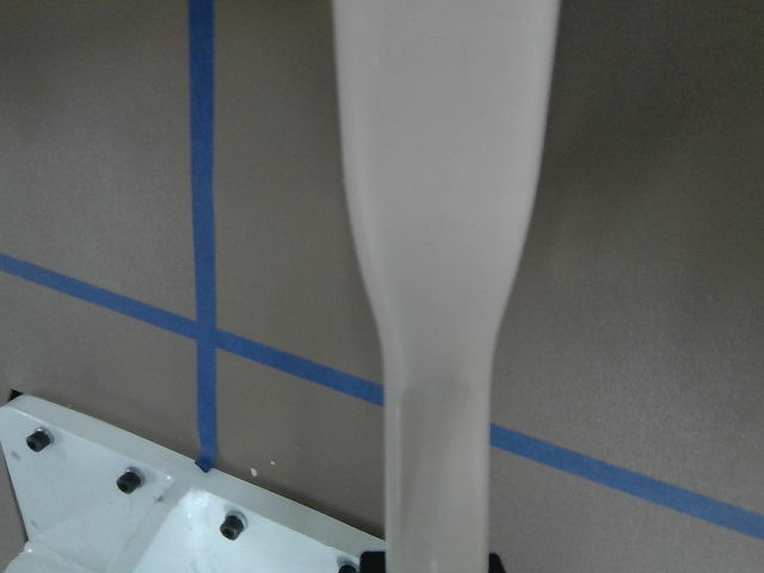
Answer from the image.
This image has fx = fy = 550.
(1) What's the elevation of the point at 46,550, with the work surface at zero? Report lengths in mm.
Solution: It's 16 mm up.
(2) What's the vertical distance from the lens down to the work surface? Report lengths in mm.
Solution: The camera is at 169 mm.
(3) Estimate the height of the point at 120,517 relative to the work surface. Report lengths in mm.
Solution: It's 16 mm up.
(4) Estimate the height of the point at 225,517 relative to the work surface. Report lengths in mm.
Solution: It's 15 mm up.
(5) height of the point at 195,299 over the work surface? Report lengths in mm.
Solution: Its height is 0 mm.
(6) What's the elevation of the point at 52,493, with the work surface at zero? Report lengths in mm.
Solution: Its height is 15 mm.
